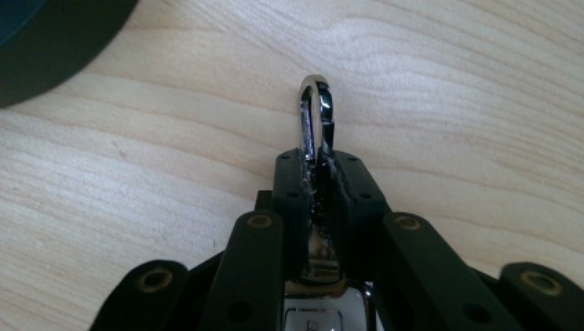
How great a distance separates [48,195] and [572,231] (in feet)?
0.66

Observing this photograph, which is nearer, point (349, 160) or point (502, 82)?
point (349, 160)

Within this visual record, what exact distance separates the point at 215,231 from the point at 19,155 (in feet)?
0.24

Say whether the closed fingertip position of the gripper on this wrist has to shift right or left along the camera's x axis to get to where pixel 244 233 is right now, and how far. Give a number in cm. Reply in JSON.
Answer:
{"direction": "left", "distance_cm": 2.0}

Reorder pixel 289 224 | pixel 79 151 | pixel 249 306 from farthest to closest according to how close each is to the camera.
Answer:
1. pixel 79 151
2. pixel 289 224
3. pixel 249 306

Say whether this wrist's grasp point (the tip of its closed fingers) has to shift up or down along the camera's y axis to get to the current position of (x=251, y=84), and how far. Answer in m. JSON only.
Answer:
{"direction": "up", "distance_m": 0.035}

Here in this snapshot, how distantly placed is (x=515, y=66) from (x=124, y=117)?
0.15 metres

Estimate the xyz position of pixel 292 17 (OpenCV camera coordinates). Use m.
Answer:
(0.000, -0.053, 0.107)

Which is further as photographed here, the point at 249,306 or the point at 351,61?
the point at 351,61

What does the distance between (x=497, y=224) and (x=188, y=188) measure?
121 millimetres

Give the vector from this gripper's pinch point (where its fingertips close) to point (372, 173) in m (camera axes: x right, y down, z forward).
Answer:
(0.022, -0.004, 0.001)

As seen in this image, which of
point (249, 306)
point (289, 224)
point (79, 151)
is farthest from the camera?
point (79, 151)

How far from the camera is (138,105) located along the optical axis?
106 millimetres

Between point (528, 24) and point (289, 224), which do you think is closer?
point (289, 224)

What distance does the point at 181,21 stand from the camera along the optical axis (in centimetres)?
10.4

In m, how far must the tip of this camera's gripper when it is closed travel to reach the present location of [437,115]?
0.05

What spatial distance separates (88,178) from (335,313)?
0.10 metres

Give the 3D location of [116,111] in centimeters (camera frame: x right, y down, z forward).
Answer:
(-6.2, -1.9, 10.5)

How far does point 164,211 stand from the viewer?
109mm

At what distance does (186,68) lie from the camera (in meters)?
0.11

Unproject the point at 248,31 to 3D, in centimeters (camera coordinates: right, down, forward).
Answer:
(-1.5, -4.8, 10.6)

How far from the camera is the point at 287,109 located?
0.11 metres

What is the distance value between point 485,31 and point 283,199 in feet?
0.34

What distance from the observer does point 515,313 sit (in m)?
0.06

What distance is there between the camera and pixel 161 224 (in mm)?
110

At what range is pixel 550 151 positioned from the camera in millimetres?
118

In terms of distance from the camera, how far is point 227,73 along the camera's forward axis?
0.11 metres
